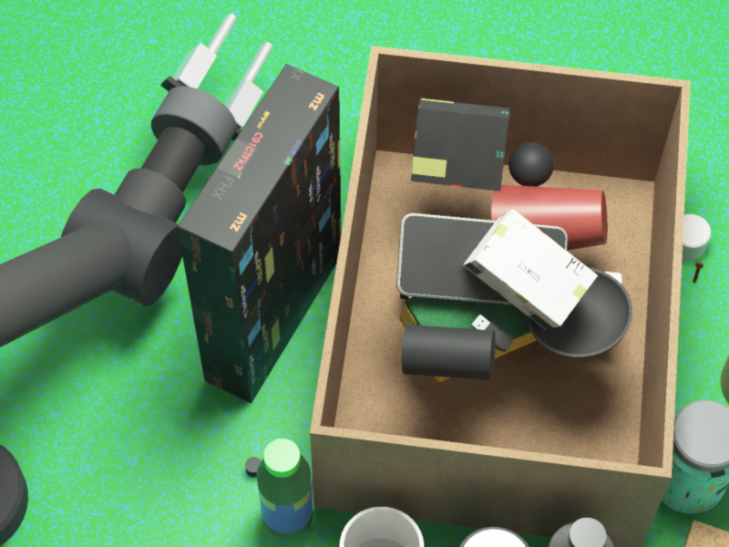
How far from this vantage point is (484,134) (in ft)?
5.192

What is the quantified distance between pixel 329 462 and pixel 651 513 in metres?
0.282

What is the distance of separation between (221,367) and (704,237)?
0.491 m

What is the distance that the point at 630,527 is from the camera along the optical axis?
1513mm

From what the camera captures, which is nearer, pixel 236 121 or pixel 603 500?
pixel 603 500

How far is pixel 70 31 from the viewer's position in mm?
1832

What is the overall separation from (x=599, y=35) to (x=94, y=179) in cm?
55.7

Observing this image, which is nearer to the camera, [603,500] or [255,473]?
[603,500]

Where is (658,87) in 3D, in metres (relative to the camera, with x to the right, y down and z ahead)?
(0.275, -0.174, 1.600)

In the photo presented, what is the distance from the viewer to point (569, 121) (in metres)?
1.668

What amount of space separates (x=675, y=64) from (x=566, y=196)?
30.7 cm

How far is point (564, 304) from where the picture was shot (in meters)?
1.475

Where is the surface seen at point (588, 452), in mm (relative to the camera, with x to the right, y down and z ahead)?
(209, 167, 1596)

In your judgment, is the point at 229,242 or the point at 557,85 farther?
the point at 557,85

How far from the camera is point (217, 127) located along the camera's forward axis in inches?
64.42

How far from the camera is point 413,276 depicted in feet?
4.983

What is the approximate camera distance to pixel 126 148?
1.760m

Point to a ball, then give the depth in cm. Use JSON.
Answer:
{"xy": [530, 164], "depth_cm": 160.6}
